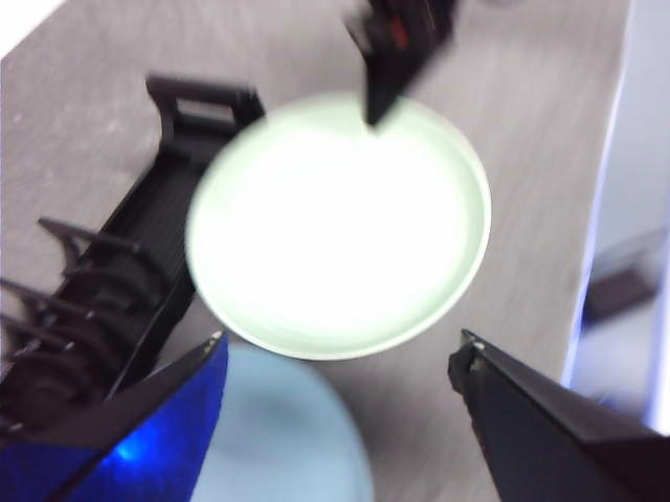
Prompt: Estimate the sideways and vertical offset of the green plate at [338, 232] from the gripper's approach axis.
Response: left 0.3 cm, then down 3.0 cm

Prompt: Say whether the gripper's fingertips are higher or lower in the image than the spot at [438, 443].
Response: higher

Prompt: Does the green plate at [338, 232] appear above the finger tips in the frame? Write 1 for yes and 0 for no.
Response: 1

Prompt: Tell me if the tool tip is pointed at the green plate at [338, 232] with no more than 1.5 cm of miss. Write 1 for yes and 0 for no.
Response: 0

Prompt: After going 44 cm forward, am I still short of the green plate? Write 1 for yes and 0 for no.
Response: 0

